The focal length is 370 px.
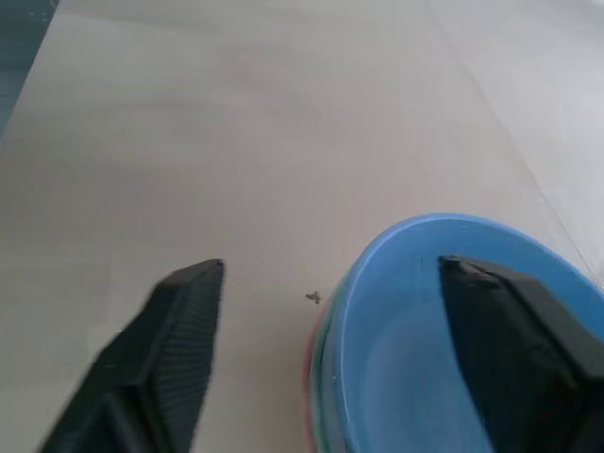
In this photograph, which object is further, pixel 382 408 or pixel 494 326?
pixel 382 408

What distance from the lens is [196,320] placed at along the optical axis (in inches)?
3.05

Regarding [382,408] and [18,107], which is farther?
[18,107]

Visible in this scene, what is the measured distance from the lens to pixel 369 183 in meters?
0.240

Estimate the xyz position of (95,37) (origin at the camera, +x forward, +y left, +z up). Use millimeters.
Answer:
(252, 138, 129)

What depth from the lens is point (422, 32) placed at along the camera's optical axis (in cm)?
38.2

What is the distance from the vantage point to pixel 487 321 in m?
0.075

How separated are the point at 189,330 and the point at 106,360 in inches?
0.62

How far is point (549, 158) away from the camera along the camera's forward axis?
321mm

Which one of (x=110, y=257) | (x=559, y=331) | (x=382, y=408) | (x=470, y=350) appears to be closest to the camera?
(x=559, y=331)

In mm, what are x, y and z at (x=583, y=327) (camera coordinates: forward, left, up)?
(64, -50, -18)

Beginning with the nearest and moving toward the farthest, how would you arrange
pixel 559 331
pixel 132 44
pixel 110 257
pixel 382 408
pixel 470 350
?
pixel 559 331 → pixel 470 350 → pixel 382 408 → pixel 110 257 → pixel 132 44

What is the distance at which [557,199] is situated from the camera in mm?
293

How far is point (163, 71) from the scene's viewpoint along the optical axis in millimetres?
245

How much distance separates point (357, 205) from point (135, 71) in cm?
16.8

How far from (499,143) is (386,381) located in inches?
10.15

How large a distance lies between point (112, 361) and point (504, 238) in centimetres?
14.2

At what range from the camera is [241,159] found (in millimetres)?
221

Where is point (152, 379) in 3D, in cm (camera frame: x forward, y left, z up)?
(5.9, 2.3, -2.5)

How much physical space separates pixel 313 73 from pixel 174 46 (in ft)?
0.343

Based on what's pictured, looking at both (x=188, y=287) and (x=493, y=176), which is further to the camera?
(x=493, y=176)

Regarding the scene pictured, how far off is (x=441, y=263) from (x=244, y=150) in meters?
0.154

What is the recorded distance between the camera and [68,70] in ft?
0.758
